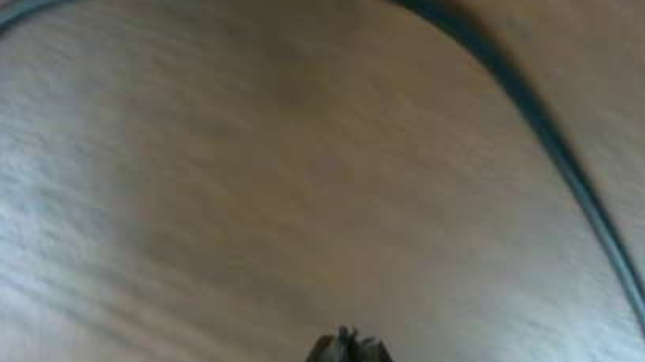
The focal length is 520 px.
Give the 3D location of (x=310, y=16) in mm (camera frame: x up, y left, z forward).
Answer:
(41, 3, 130)

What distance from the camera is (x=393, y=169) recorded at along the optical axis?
137 millimetres

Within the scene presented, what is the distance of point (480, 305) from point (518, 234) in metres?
0.024

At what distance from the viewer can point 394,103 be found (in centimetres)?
13.1

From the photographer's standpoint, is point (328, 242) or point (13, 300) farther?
point (13, 300)

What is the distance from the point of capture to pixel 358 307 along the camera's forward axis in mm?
154

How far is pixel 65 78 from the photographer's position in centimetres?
15.5

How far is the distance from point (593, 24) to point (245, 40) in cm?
8.5

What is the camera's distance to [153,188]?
0.522 feet

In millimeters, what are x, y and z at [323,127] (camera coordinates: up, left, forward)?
(14, 0, 138)

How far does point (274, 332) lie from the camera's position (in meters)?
0.165

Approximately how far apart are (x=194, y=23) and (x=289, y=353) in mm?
104

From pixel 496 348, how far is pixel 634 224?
0.051 meters

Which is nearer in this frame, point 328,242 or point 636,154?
point 636,154

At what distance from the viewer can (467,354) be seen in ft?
0.489

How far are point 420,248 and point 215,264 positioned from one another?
0.064 meters

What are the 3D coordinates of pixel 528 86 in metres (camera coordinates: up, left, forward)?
(0.023, -0.049, 0.121)

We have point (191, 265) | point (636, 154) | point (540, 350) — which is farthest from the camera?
point (191, 265)

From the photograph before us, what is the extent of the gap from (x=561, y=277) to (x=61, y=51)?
0.505 feet

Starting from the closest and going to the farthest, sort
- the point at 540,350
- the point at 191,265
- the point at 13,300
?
the point at 540,350 → the point at 191,265 → the point at 13,300

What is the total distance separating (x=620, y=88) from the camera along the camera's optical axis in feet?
0.379

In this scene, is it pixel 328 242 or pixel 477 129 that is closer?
pixel 477 129

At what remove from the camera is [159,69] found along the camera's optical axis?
0.479 ft
